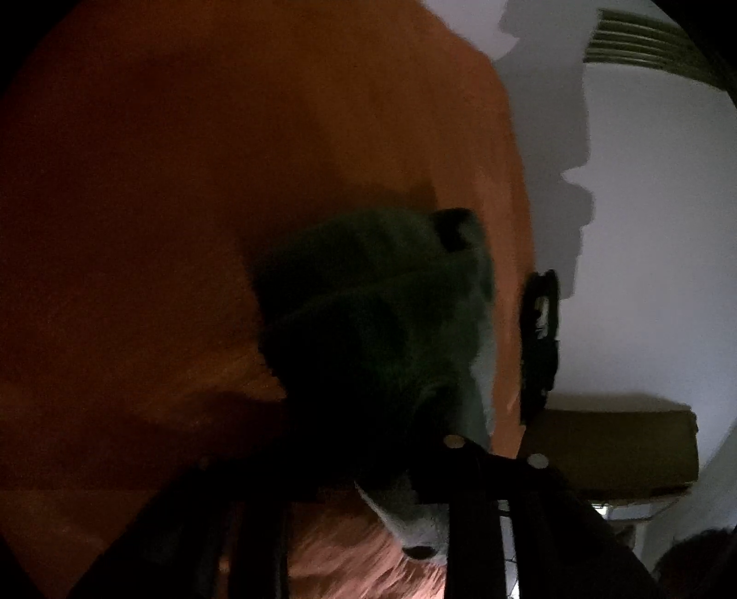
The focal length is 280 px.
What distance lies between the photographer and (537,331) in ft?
2.391

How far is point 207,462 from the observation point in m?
0.068

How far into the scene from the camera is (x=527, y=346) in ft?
2.425
